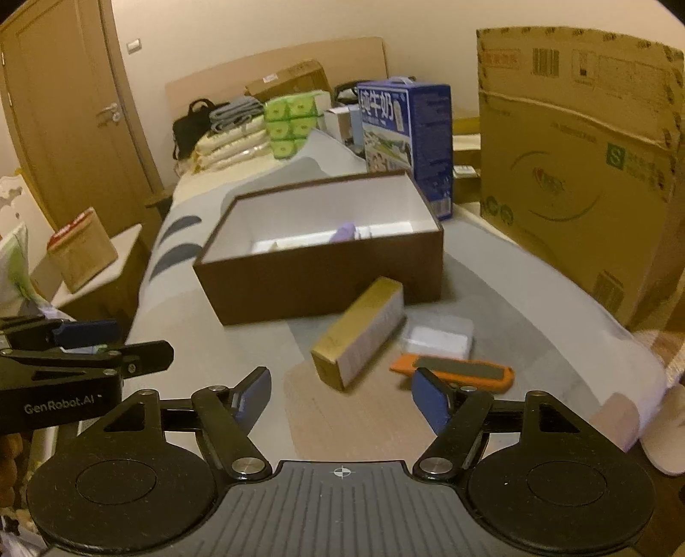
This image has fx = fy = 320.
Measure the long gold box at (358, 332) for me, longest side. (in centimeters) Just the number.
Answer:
15.3
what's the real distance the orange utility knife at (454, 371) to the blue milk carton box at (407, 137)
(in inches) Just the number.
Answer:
16.0
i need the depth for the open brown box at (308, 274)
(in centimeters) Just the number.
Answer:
41.7
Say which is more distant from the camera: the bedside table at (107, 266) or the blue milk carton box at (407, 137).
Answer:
bedside table
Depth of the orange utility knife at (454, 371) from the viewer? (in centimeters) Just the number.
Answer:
32.6
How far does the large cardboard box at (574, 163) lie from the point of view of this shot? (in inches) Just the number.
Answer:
12.7
